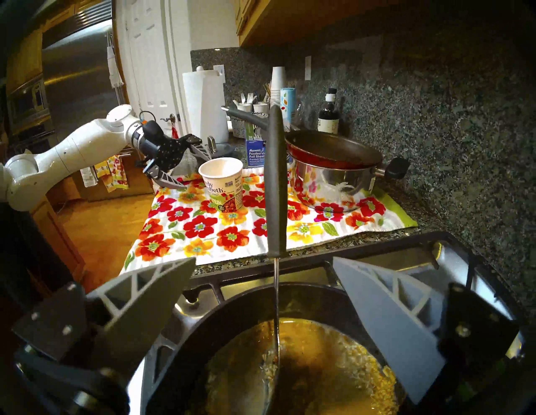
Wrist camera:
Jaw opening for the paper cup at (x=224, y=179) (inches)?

2.8

